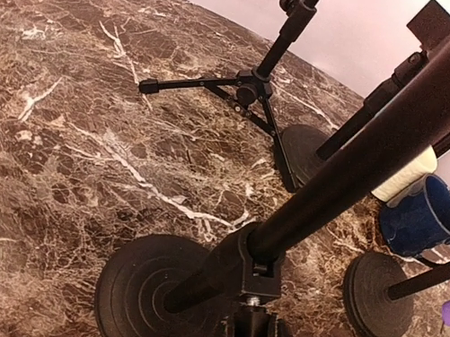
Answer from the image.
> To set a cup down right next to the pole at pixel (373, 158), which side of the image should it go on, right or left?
right
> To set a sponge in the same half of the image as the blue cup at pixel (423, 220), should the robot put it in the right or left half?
right
